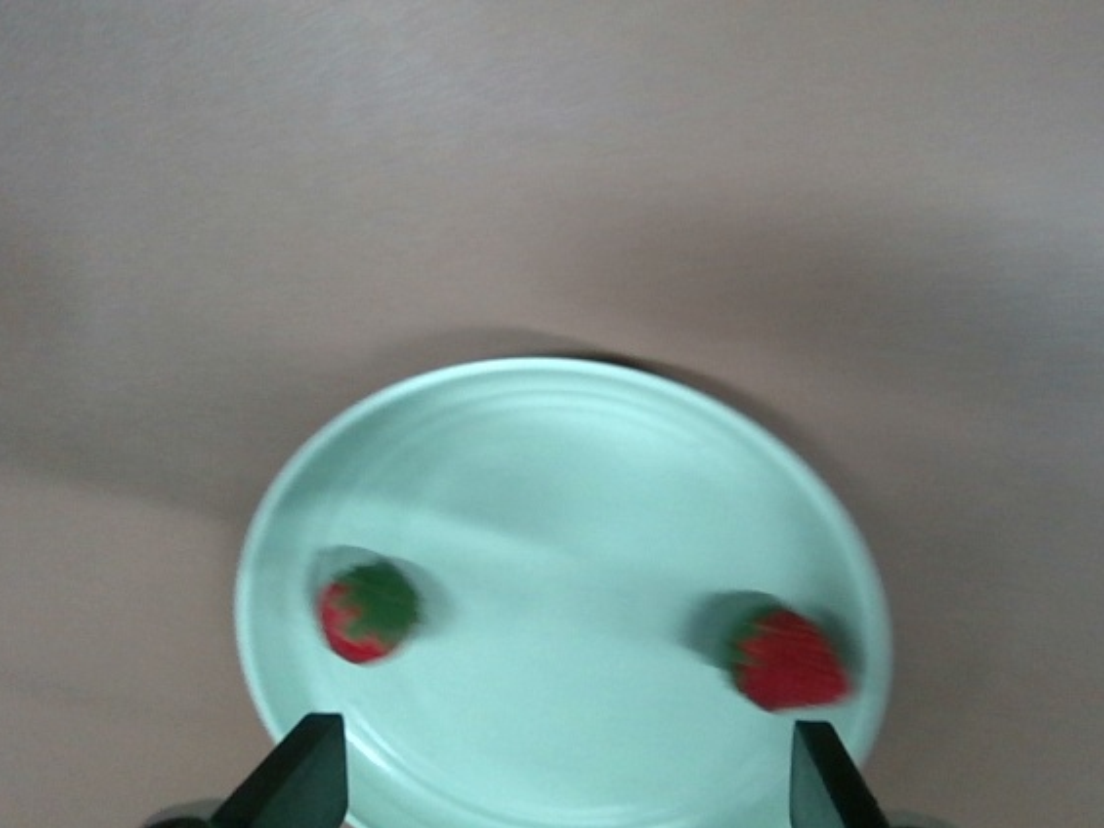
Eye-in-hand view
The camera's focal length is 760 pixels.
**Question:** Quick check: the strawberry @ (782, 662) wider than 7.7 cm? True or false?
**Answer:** False.

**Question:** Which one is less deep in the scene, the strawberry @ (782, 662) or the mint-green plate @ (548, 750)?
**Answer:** strawberry

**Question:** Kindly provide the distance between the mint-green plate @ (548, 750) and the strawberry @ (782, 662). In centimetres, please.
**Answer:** 9.6

